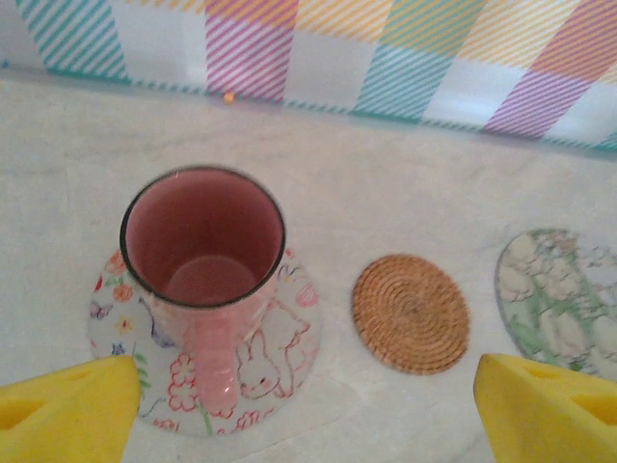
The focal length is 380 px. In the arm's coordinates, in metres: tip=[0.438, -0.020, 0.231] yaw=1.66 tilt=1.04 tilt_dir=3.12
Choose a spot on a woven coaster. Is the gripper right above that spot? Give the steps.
Woven coaster: at (410, 313)
Where the gripper would land: (247, 440)
Offset right in the picture ≈ 0.131 m
Offset up in the picture ≈ 0.098 m
Picture right, in the arm's axes = (cos(yaw), sin(yaw)) = (cos(1.66), sin(1.66)) = (-0.089, 0.996)
Picture up, in the arm's axes = (-sin(yaw), cos(yaw)) = (-0.996, -0.089)
Move = offset right * picture right + offset up * picture up = 0.131 * (-0.089, 0.996) + 0.098 * (-0.996, -0.089) = (-0.109, 0.122) m
Goal = tip + move = (0.438, -0.020) + (-0.109, 0.122) = (0.329, 0.102) m
Distance to move = sqrt((-0.109)^2 + 0.122^2) = 0.164 m
Lined up (within 0.02 m)? 0.164 >= 0.02, so no
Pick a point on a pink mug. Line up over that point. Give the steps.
Pink mug: at (202, 251)
Where the gripper would land: (247, 440)
Offset right in the picture ≈ -0.047 m
Offset up in the picture ≈ 0.128 m
Picture right, in the arm's axes = (cos(yaw), sin(yaw)) = (cos(1.66), sin(1.66)) = (-0.089, 0.996)
Picture up, in the arm's axes = (-sin(yaw), cos(yaw)) = (-0.996, -0.089)
Move = offset right * picture right + offset up * picture up = -0.047 * (-0.089, 0.996) + 0.128 * (-0.996, -0.089) = (-0.123, -0.058) m
Goal = tip + move = (0.438, -0.020) + (-0.123, -0.058) = (0.315, -0.078) m
Distance to move = sqrt((-0.123)^2 + (-0.058)^2) = 0.136 m
Already lined up (within 0.02 m)? 0.136 >= 0.02, so no
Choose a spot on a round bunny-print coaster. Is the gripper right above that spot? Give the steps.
Round bunny-print coaster: at (280, 378)
Where the gripper would land: (247, 440)
Offset right in the picture ≈ 0.021 m
Offset up in the picture ≈ 0.041 m
Picture right, in the arm's axes = (cos(yaw), sin(yaw)) = (cos(1.66), sin(1.66)) = (-0.089, 0.996)
Picture up, in the arm's axes = (-sin(yaw), cos(yaw)) = (-0.996, -0.089)
Move = offset right * picture right + offset up * picture up = 0.021 * (-0.089, 0.996) + 0.041 * (-0.996, -0.089) = (-0.043, 0.017) m
Goal = tip + move = (0.438, -0.020) + (-0.043, 0.017) = (0.395, -0.003) m
Distance to move = sqrt((-0.043)^2 + 0.017^2) = 0.046 m
Lined up (within 0.02 m)? 0.046 >= 0.02, so no
